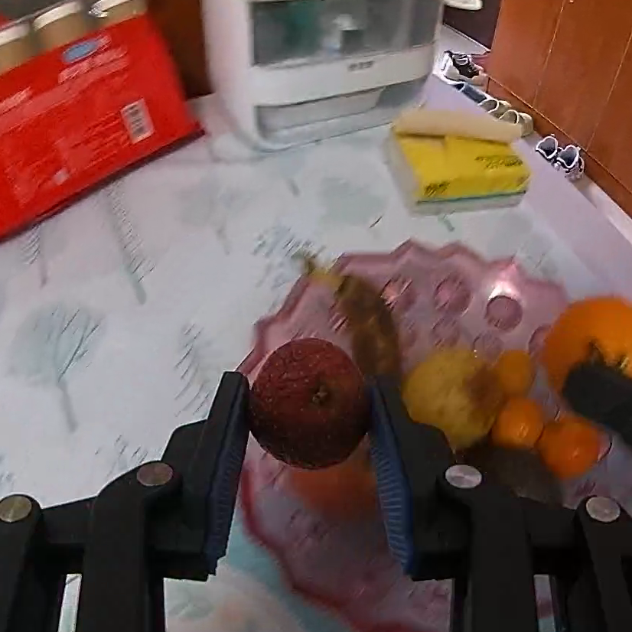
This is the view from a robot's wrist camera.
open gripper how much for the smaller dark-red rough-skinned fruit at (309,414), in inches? 1.1 in.
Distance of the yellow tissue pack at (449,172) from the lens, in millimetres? 433 mm.
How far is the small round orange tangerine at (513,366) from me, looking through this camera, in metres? 0.301 m.
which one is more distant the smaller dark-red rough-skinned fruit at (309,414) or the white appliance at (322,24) The white appliance.
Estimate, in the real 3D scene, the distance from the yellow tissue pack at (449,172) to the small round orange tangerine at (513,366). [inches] 8.2 in.
